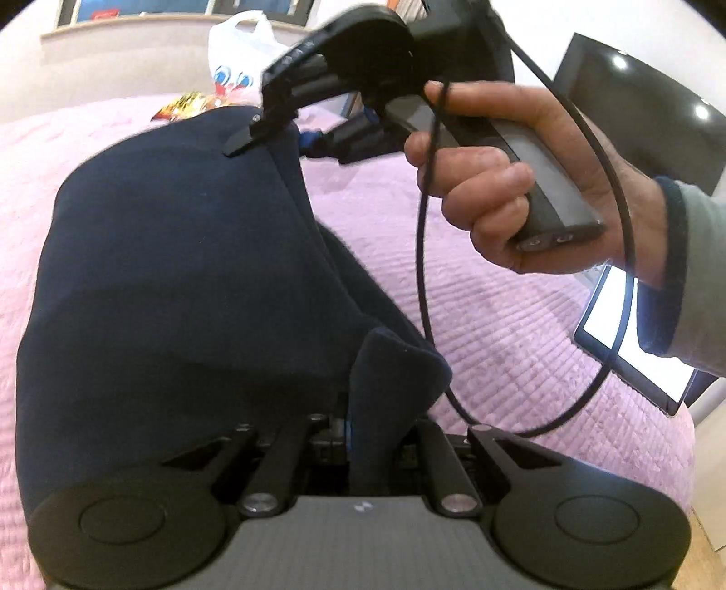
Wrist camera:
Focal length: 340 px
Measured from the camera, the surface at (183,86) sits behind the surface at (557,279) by 28.5 inches.
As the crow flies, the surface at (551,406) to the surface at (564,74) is 68.0 inches.
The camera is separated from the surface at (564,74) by 43.3 inches.
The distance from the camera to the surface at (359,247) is 14.9 inches.
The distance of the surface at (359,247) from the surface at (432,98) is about 9.4 inches.
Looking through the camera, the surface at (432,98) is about 5.7 inches away.
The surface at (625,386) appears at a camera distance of 13.8 inches.
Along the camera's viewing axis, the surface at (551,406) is 11.0 inches out.
